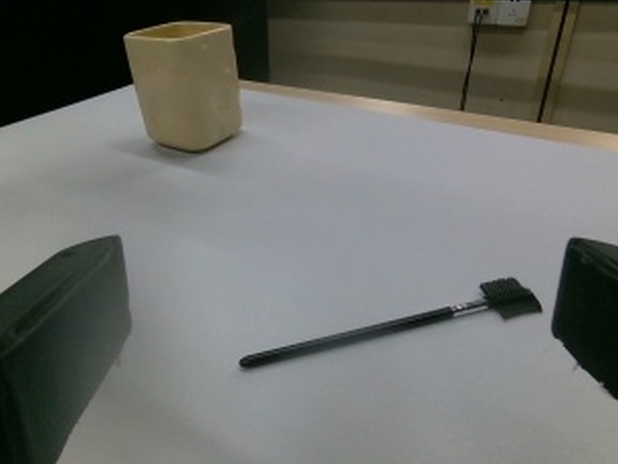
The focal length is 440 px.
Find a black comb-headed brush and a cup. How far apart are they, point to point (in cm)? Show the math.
Black comb-headed brush: at (509, 299), depth ≈ 23.9 cm
Cup: at (180, 53), depth ≈ 38.4 cm
Gap across the image ≈ 29.1 cm
Depth gap = 38.4 - 23.9 = 14.5 cm
Total distance = sqrt(gap across the image^2 + depth gap^2) = sqrt(29.1^2 + 14.5^2) = 32.5 cm
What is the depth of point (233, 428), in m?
0.190
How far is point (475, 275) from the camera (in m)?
0.264
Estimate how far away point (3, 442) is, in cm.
5.6
